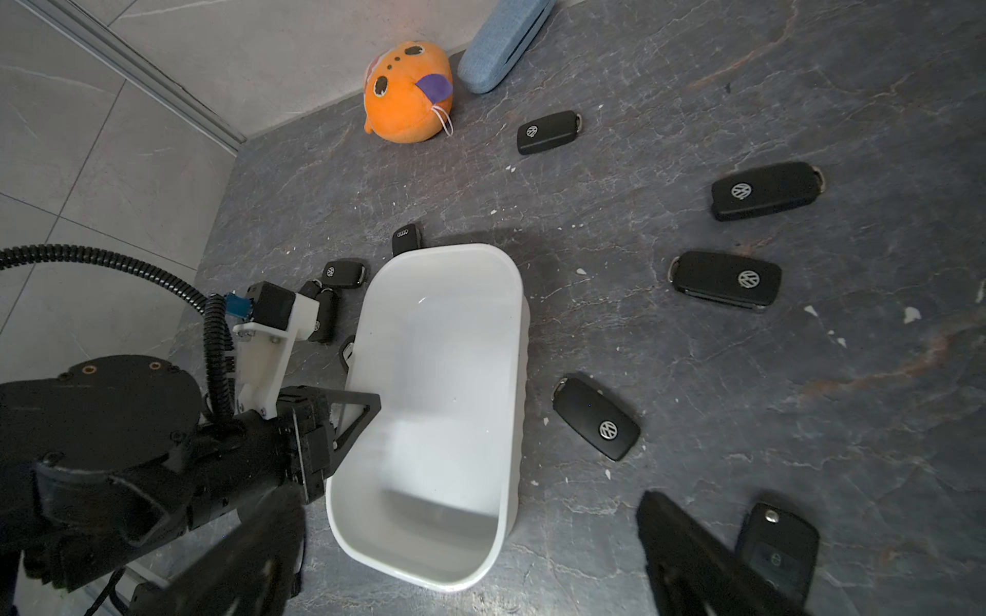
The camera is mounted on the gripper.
If the orange plush toy and the key at <782, 187> were packed into a tray keeping their left-to-right order from the photo, which end would the key at <782, 187> go in, right or left?
Right

Would the orange plush toy lead if the orange plush toy and the key at <782, 187> got reeled in toward the camera together?
No

Relative to the orange plush toy, does the key at <782, 187> belong to the foreground or the background of the shot?
The foreground

If this photo were rotated 90 degrees clockwise, would the orange plush toy be above or below the key at <782, 187>?
Above

If this photo were flipped upside down, would the key at <782, 187> appear below the orange plush toy?
No

